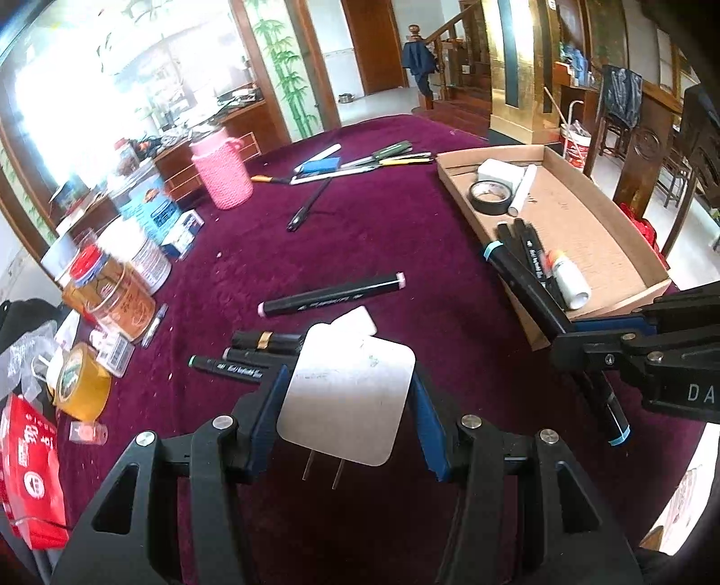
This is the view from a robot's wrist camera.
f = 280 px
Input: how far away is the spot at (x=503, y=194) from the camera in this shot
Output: 30.3 centimetres
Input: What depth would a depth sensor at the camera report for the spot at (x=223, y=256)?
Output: 36.7 centimetres
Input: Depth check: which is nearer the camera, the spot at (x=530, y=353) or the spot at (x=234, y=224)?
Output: the spot at (x=530, y=353)
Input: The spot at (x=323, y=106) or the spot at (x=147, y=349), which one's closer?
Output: the spot at (x=147, y=349)
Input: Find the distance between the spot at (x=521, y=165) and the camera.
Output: 34.3 centimetres
